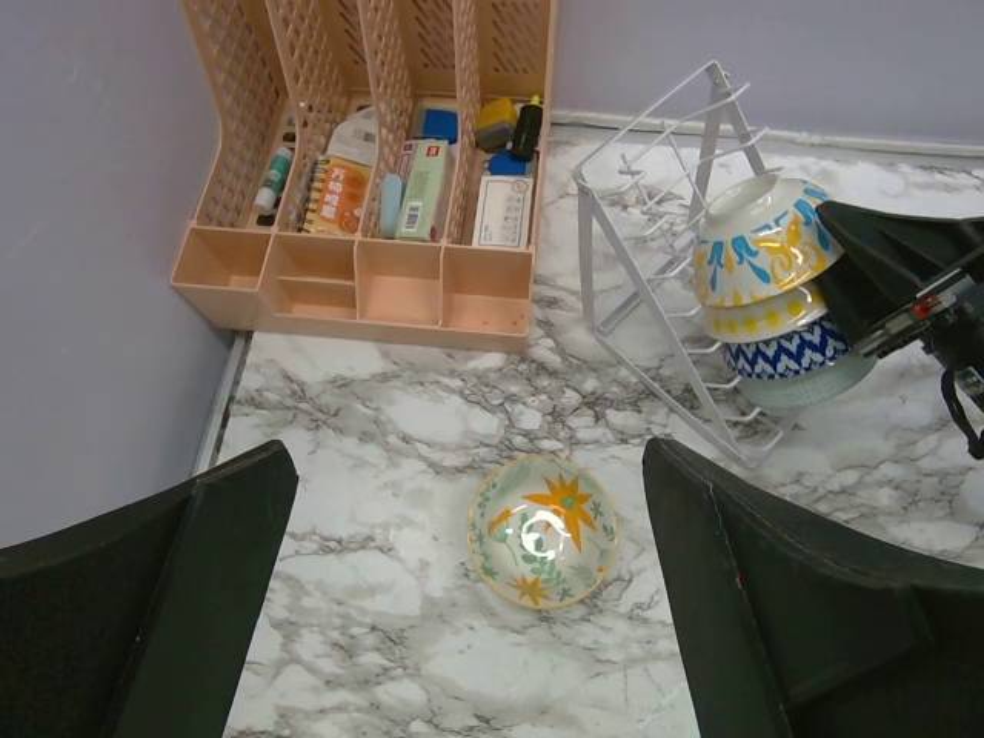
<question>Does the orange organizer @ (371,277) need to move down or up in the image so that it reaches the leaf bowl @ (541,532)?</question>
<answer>Down.</answer>
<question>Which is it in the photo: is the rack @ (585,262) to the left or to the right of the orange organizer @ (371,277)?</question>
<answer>Right.</answer>
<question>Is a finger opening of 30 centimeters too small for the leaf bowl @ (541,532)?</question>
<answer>No.</answer>
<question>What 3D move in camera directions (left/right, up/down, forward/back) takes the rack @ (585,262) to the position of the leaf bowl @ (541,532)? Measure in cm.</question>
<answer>3.5 centimeters to the left, 23.2 centimeters down, 1.8 centimeters forward.</answer>
